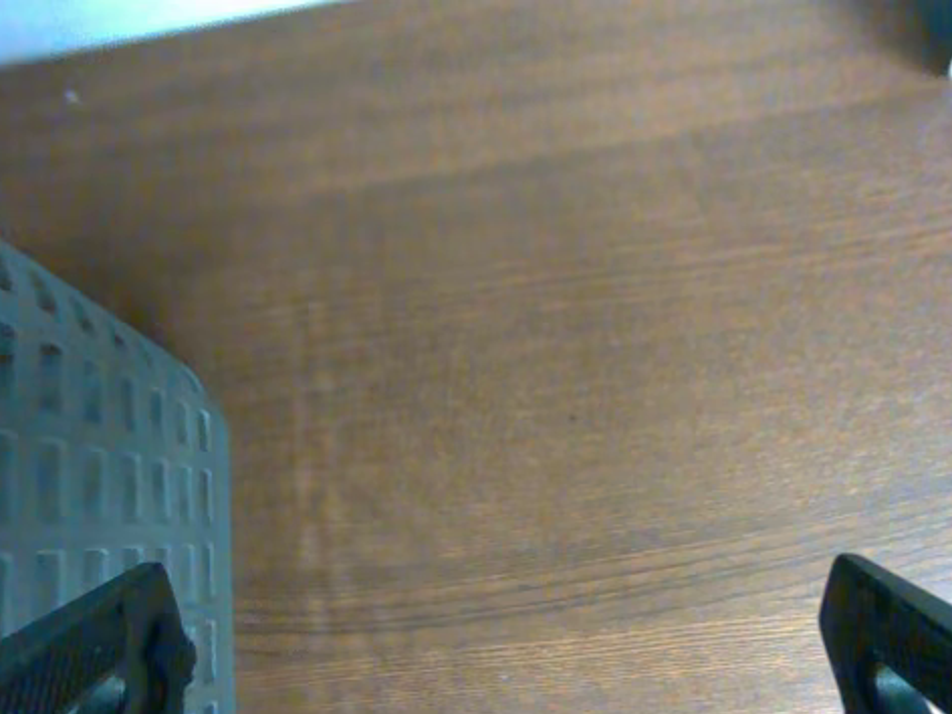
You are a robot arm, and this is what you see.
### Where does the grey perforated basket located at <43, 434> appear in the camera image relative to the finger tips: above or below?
above

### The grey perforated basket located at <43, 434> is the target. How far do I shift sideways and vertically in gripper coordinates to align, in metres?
left: 0.15 m, down: 0.04 m

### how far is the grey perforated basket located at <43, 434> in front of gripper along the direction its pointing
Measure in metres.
0.11 m

